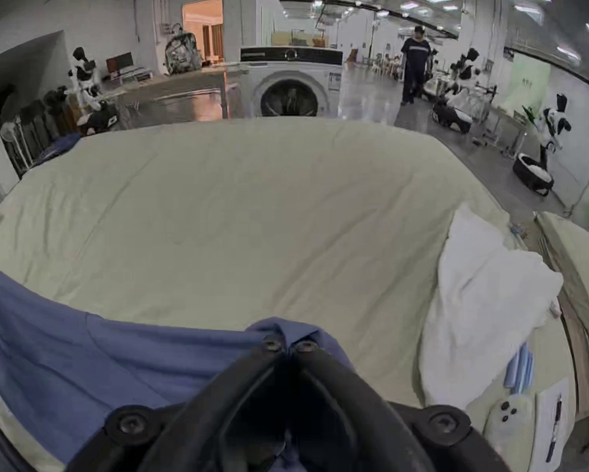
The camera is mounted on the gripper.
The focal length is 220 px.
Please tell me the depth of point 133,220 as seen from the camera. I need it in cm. 38.2 cm.
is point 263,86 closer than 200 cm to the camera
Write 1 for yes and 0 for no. 1
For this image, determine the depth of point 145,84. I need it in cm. 88.8 cm.
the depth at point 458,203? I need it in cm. 46.6 cm.
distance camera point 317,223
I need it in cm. 39.3 cm.
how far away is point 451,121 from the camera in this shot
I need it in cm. 284.9 cm.
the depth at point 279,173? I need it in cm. 49.3 cm.
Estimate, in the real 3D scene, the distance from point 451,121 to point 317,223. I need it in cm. 405.5 cm.
